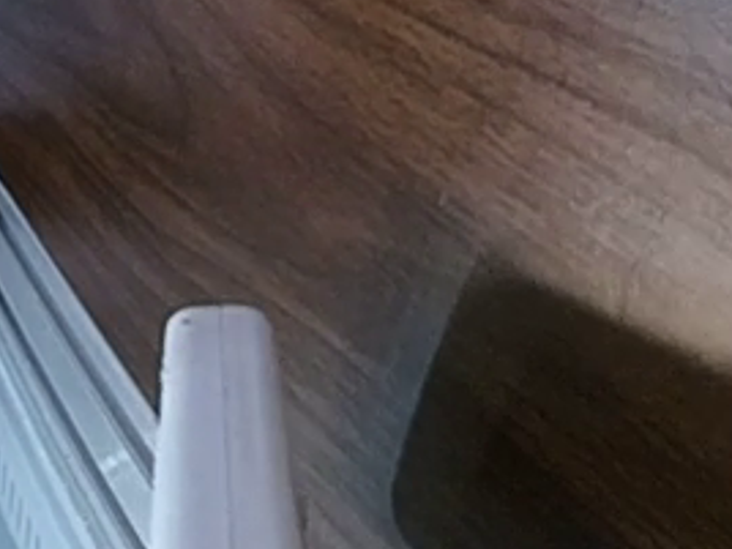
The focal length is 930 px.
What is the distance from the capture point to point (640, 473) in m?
0.117

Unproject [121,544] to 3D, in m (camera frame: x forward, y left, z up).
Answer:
(0.265, 0.072, -0.082)

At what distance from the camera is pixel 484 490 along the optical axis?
14.1 centimetres

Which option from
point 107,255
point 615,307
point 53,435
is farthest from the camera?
point 53,435

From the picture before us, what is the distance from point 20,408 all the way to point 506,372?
0.243 metres

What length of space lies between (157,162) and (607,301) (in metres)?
0.141

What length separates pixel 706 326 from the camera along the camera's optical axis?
0.109 metres

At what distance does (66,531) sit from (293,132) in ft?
0.602

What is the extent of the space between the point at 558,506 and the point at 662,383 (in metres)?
0.026

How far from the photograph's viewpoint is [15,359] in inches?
13.57

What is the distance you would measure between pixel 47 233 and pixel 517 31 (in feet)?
0.714

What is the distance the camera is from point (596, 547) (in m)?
0.123

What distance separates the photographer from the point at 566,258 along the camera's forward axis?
12.6 centimetres

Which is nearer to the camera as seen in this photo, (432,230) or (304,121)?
(432,230)

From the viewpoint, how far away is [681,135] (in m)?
0.110

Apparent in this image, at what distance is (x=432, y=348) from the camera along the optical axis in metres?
0.149

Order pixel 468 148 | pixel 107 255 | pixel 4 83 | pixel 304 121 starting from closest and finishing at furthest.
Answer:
pixel 468 148 → pixel 304 121 → pixel 107 255 → pixel 4 83

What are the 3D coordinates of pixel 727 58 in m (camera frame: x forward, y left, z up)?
(0.104, -0.044, 0.025)

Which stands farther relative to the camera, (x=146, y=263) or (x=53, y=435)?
(x=53, y=435)

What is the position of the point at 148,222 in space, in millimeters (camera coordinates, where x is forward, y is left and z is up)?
(234, 56, 13)

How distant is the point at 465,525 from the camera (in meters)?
0.145

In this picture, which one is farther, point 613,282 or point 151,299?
point 151,299

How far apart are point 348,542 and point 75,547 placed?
0.155 metres
